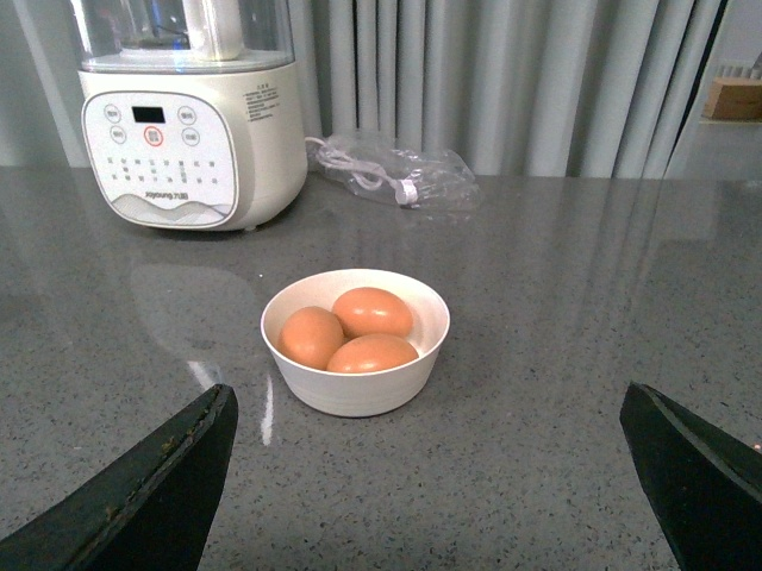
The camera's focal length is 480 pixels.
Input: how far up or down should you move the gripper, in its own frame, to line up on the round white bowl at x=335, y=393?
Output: 11.5 centimetres down
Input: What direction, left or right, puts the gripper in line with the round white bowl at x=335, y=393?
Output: left
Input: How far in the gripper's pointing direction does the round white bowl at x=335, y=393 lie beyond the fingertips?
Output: 12.8 centimetres
